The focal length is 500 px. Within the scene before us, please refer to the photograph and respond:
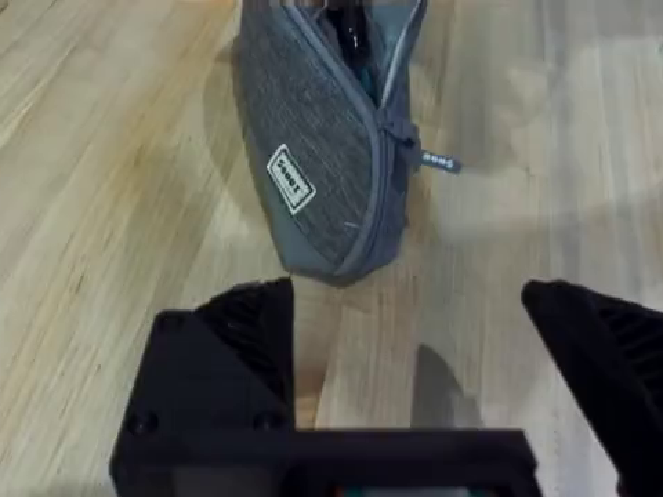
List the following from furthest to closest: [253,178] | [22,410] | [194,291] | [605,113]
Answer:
[605,113] > [253,178] > [194,291] > [22,410]

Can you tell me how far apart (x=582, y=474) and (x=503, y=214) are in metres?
0.171

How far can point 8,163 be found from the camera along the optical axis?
0.295m

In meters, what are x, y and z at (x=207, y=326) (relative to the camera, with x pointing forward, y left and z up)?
(0.133, 0.033, -0.021)

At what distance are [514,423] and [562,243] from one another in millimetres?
141

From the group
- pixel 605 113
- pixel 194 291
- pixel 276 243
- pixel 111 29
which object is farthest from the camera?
pixel 605 113

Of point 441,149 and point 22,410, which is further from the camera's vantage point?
point 441,149

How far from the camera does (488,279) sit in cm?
33.9

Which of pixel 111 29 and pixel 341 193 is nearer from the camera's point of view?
pixel 341 193

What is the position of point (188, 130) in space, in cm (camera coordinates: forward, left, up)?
(33.9, 9.8, 8.1)

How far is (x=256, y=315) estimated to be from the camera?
0.144 m

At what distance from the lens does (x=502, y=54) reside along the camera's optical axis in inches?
18.21

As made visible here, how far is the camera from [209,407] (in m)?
0.106

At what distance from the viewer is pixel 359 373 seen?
28.6 cm

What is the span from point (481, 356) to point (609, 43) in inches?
14.83

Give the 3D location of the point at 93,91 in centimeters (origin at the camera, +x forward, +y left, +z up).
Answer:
(33.5, 16.3, 10.7)

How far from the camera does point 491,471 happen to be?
3.52 inches

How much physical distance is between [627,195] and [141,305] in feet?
1.216

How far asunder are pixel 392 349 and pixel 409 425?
0.141ft

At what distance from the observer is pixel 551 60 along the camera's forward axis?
47.5 cm

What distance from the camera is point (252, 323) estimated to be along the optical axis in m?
0.139

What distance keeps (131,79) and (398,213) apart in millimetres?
214

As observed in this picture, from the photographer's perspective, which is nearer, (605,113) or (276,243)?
(276,243)
